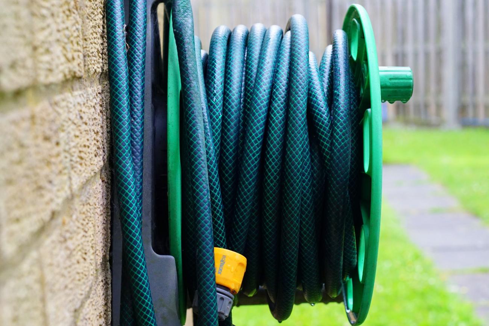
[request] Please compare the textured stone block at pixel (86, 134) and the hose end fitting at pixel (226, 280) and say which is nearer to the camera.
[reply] The textured stone block
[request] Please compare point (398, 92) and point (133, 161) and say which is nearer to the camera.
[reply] Point (133, 161)
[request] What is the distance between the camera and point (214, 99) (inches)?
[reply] Roughly 32.4in
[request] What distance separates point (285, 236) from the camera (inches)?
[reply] Roughly 32.1in
